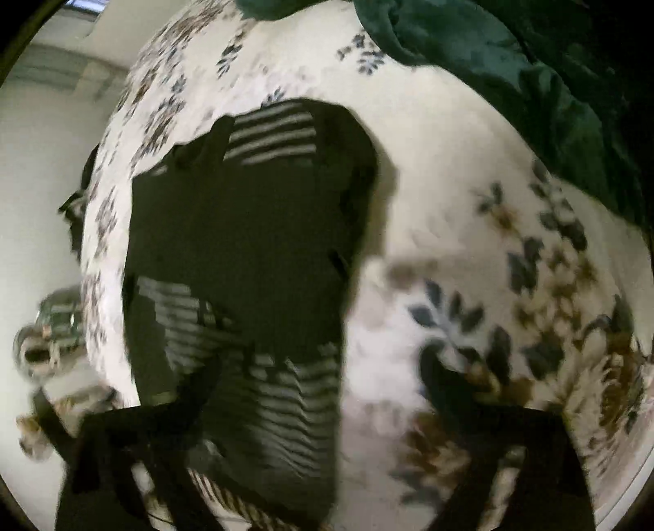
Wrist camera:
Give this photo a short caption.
Laid out on the bed
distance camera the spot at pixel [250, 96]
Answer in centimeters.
27.5 centimeters.
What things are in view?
A dark garment with striped sections, a floral bed cover, a dark green blanket, black gripper parts and some cluttered items on the floor.
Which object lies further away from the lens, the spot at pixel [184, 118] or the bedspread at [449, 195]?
The spot at pixel [184, 118].
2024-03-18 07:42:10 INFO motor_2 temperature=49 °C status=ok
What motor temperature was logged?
The logged temperature of motor_2 was 49 °C.
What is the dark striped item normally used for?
Wearing as clothing
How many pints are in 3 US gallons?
There are 24 US pints in 3 US gallons.
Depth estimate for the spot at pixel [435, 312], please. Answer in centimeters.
21.2 centimeters.
